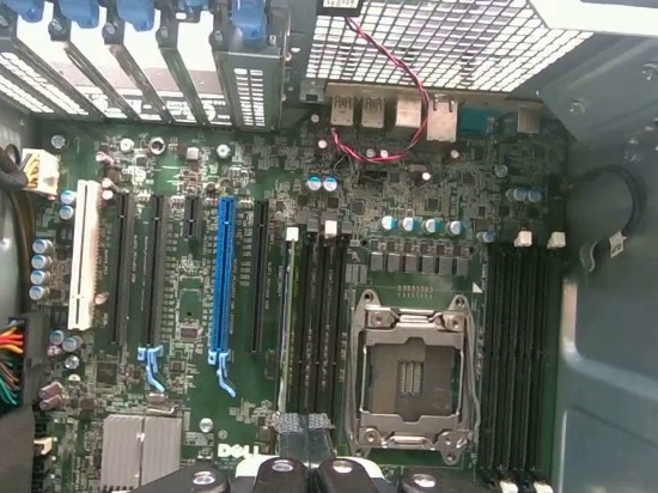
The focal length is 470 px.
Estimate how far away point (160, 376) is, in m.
0.283
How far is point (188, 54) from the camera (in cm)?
18.7
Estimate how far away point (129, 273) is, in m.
0.281
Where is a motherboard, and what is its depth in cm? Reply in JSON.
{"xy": [233, 282], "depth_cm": 28.5}
